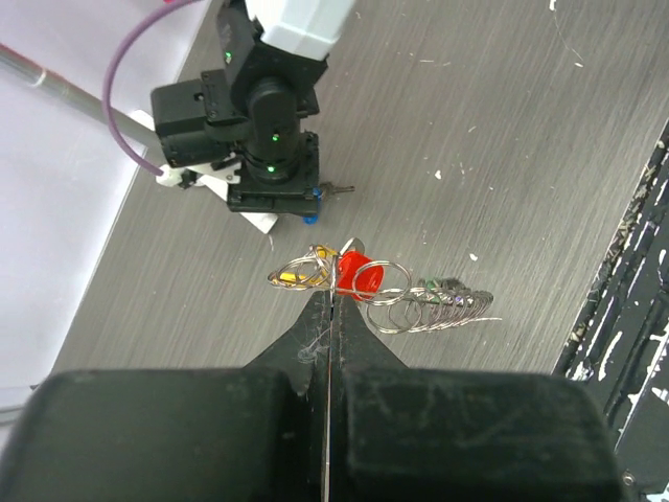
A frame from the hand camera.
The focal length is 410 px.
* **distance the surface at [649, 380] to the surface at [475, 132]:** 30 cm
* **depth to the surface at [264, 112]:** 29 cm
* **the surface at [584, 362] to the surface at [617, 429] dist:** 6 cm
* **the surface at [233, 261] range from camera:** 60 cm
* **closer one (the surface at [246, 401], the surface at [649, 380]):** The surface at [246, 401]
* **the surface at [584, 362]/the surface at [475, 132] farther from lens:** The surface at [475, 132]
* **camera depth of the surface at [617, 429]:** 37 cm
